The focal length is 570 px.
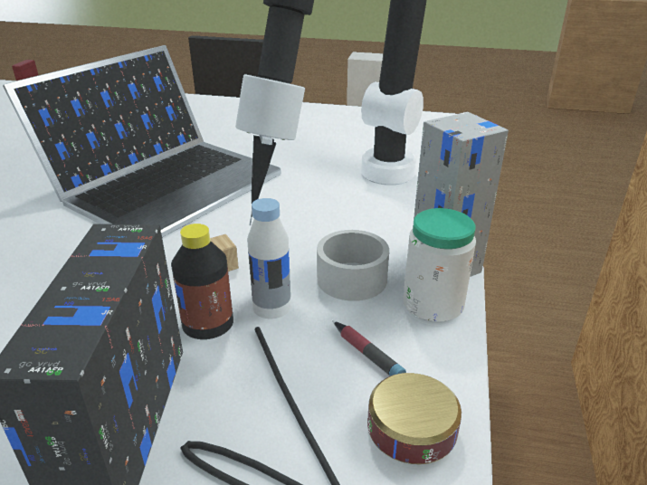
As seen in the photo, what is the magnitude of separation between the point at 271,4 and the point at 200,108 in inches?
27.65

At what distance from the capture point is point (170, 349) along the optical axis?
57.5 cm

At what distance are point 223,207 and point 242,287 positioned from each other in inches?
8.57

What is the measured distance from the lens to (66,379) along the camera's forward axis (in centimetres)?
36.8

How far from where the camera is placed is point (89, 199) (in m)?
0.898

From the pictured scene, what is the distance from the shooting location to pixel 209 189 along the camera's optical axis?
0.930 metres

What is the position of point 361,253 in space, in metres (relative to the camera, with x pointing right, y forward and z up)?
(0.051, 0.761, -0.015)

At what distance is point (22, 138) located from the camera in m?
1.141

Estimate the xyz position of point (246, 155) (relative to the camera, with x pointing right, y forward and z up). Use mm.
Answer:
(-145, 1076, 165)

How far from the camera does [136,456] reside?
477 mm

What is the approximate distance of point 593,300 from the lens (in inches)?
56.96

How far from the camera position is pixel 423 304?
0.652m

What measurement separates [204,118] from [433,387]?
89.7cm

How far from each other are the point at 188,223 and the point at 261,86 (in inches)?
11.83

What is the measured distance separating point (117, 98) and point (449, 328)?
683 mm

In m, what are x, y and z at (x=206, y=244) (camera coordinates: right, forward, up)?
(-0.123, 0.599, -0.002)

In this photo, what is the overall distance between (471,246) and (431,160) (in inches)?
4.70

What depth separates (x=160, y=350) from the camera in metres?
0.542
